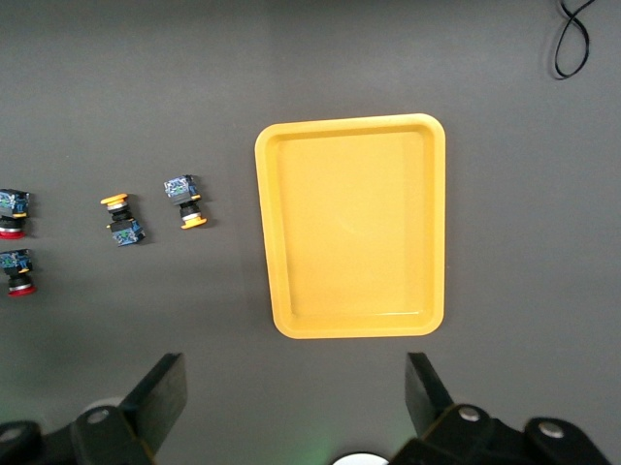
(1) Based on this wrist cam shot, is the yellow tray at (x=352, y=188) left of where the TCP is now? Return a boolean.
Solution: false
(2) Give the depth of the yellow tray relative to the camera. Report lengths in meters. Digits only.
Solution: 0.563
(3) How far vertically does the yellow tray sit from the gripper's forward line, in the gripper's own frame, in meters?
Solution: 0.081 up
